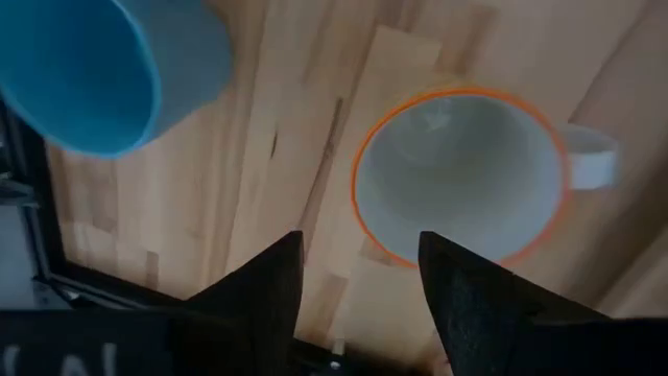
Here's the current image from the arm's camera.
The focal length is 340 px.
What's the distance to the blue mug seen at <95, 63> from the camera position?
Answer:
Roughly 199 millimeters
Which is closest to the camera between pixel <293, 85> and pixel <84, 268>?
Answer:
Pixel <293, 85>
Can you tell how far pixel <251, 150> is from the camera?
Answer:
Roughly 267 millimeters
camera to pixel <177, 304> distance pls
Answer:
Roughly 358 millimeters
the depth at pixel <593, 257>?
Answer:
Roughly 260 millimeters
